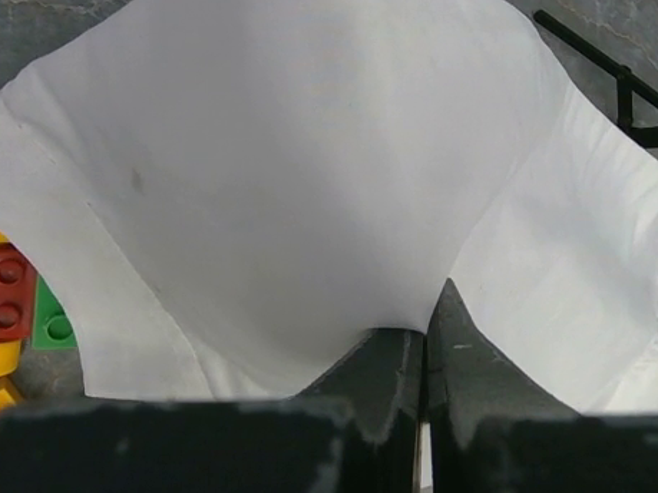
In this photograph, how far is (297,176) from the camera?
141 mm

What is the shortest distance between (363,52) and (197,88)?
0.141 feet

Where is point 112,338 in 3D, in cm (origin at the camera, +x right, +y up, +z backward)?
(-6.9, -3.0, -21.9)

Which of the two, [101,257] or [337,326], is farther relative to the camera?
[101,257]

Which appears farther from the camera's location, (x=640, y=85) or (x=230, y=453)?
(x=640, y=85)

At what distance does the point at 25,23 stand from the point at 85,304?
0.12 metres

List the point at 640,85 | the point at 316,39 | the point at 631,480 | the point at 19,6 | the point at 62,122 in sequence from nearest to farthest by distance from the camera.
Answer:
1. the point at 631,480
2. the point at 316,39
3. the point at 62,122
4. the point at 19,6
5. the point at 640,85

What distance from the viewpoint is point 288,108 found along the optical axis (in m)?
0.14

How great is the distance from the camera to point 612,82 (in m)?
0.39

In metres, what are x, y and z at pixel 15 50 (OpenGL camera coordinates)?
(-0.121, 0.077, -0.262)

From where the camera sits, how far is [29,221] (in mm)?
203

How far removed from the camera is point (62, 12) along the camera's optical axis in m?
0.27

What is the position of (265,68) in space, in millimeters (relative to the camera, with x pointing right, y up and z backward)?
(-14, 40, -142)

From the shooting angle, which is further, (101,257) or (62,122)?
(101,257)

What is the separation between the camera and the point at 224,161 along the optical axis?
0.506 feet

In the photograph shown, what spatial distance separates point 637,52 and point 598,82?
0.157 ft

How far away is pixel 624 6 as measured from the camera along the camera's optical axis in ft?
1.30

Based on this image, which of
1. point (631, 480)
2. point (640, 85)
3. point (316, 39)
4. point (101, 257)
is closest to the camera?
point (631, 480)

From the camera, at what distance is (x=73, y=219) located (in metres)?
0.21

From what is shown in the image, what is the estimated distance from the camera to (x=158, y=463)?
0.112 ft

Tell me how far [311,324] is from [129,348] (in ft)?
0.32

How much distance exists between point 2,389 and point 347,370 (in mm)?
205
